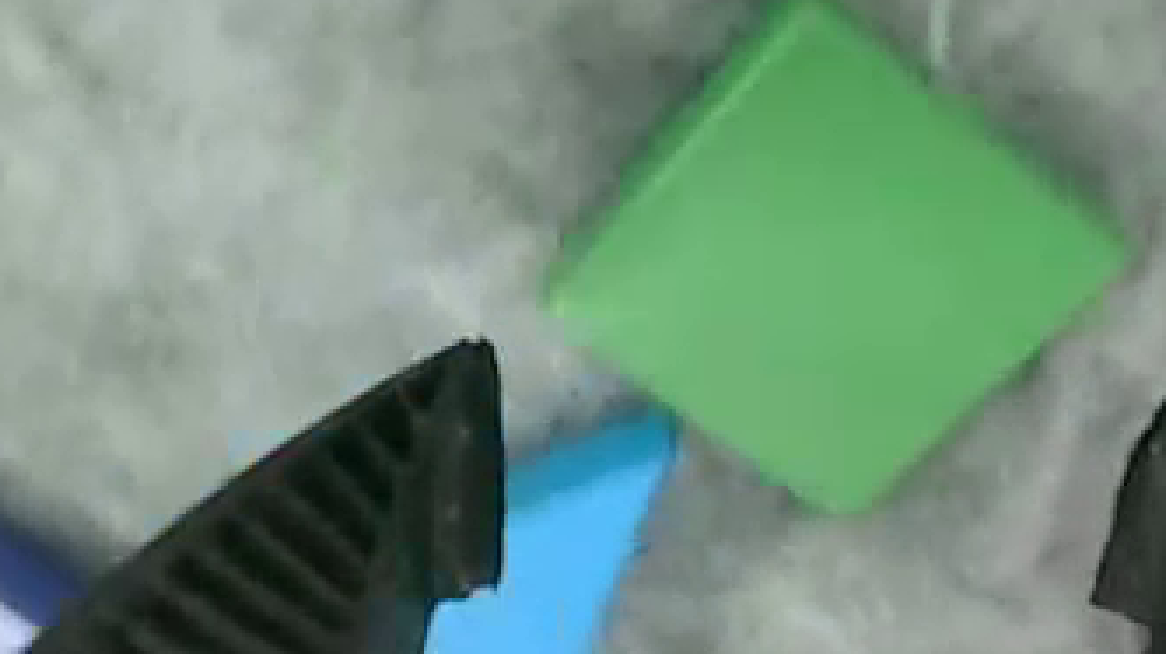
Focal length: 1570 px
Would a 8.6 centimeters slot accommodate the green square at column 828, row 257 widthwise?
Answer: yes
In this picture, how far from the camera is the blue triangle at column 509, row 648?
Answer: About 14.9 centimeters.
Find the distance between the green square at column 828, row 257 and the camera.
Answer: That's 13.1 centimeters.
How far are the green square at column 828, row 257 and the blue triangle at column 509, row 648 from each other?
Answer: 5.0 centimeters or so.
